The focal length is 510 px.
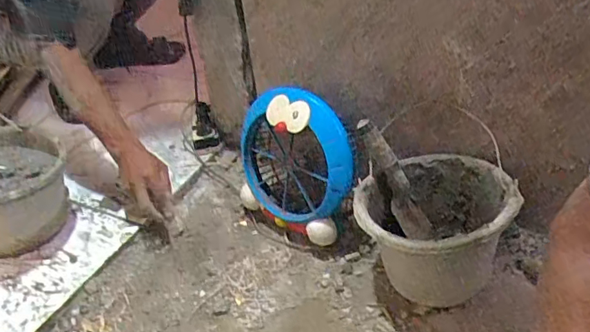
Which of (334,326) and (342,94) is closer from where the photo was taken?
(334,326)

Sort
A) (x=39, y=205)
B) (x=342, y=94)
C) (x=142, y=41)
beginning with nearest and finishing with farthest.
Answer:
1. (x=39, y=205)
2. (x=342, y=94)
3. (x=142, y=41)

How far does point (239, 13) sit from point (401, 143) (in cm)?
33.8

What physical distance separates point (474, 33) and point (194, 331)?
2.003 ft

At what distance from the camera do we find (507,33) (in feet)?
2.336

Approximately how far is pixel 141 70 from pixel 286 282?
0.710 meters

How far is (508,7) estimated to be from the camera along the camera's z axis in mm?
700

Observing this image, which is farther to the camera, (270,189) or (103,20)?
(103,20)

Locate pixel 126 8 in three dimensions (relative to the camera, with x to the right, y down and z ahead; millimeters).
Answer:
(-405, -379, 1234)

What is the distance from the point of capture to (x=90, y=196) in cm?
99.8

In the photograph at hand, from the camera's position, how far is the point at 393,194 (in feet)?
2.700

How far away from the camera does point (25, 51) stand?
1.166 m

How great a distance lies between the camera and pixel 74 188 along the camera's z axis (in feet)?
3.299

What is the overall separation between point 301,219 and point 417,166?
216 millimetres

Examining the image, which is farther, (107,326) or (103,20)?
(103,20)

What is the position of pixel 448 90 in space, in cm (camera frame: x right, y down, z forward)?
(24.4, -12.1, 81.8)

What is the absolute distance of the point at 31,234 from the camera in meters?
0.873

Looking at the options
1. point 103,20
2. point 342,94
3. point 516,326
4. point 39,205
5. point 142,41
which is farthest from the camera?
point 142,41

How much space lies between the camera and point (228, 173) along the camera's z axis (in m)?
1.063

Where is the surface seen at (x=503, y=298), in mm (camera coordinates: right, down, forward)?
(317, 201, 782)

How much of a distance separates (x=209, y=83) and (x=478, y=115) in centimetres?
58.0

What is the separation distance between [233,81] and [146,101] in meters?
0.289

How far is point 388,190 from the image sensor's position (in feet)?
2.682
